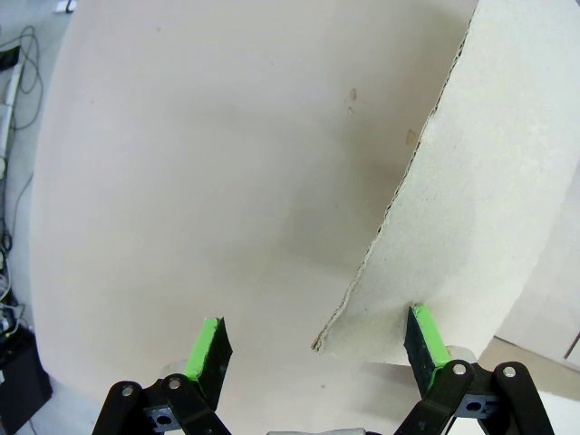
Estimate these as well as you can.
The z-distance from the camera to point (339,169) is 26.7 cm.
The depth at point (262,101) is 26.2 cm.
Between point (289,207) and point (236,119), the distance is 8.8 cm.
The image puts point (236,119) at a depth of 26.7 cm.
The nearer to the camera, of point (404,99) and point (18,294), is point (404,99).
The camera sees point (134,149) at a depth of 27.9 cm.
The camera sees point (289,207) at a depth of 27.6 cm.
